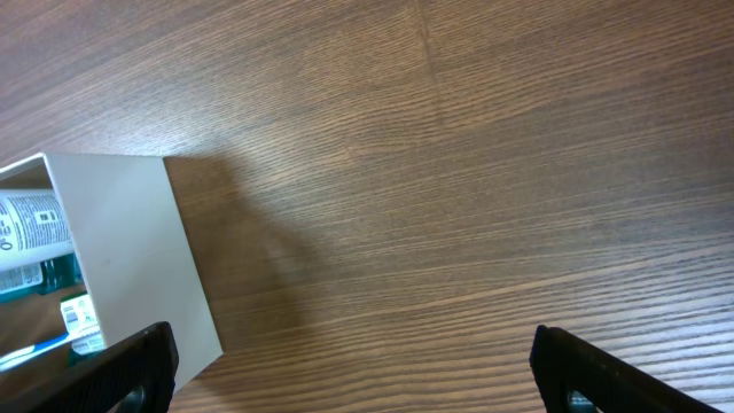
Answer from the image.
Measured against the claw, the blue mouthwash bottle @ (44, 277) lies left.
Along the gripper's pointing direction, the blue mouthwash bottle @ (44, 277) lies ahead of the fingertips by 18.9 centimeters.
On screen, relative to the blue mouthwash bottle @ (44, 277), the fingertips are lower.
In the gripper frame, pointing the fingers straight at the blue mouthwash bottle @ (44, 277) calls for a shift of 27.7 centimeters left and 11.7 centimeters down.
